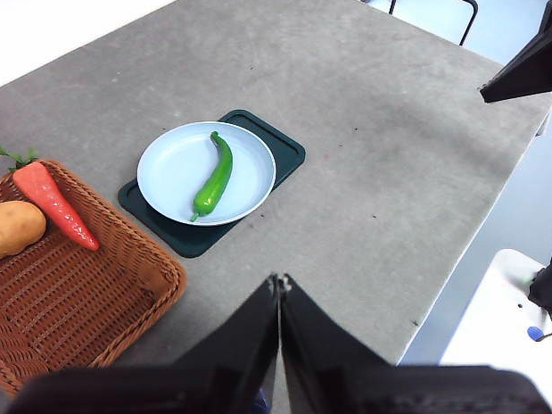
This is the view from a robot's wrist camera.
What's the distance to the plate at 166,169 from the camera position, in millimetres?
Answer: It's about 625 mm away.
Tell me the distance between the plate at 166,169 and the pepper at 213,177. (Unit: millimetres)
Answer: Somewhere around 82 mm.
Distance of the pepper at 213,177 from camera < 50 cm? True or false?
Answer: false
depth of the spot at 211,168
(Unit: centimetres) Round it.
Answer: Estimated at 63 cm.
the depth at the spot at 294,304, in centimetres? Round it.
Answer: Its depth is about 11 cm.
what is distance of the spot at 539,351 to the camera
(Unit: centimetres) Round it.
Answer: Maybe 49 cm.
